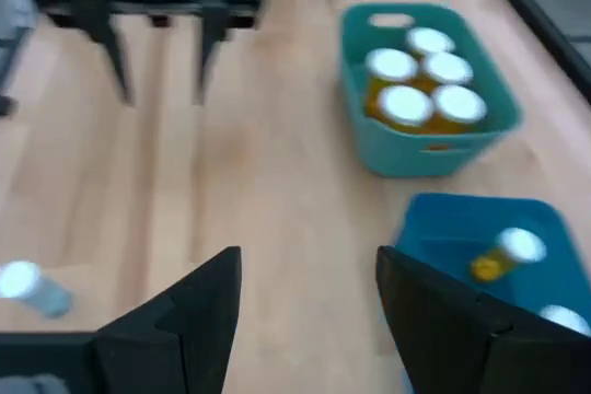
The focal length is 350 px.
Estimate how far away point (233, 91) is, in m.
0.428
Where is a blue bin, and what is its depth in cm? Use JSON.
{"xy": [453, 223], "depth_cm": 31.3}
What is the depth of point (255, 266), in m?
0.313
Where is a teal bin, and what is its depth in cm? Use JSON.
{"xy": [395, 153], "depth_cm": 32.7}
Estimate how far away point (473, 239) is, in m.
0.331
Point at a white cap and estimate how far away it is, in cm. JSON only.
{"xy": [461, 105], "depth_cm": 33.6}
